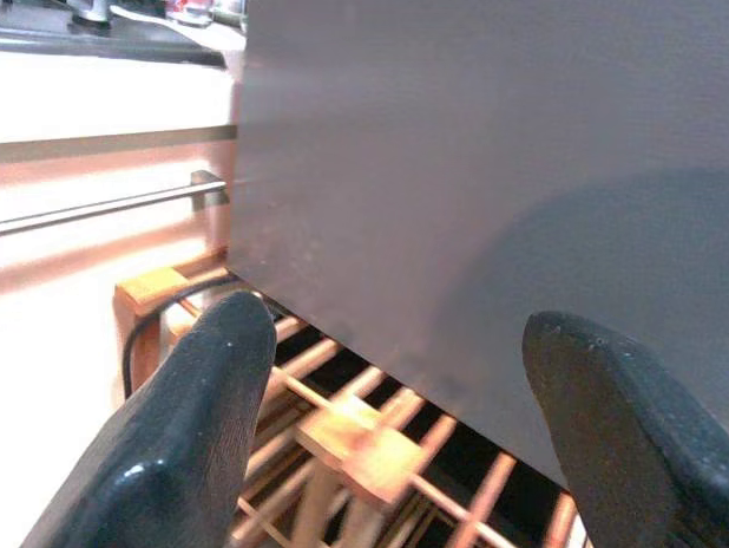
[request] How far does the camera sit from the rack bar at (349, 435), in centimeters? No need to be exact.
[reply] 31 centimeters
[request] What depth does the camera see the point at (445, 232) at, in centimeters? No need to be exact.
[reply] 31 centimeters
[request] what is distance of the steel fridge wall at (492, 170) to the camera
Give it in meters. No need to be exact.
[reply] 0.28 meters
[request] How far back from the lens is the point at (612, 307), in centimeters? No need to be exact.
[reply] 26 centimeters
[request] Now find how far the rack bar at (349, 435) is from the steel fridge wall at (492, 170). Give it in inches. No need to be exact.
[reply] 7 inches
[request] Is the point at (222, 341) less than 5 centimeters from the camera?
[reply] no
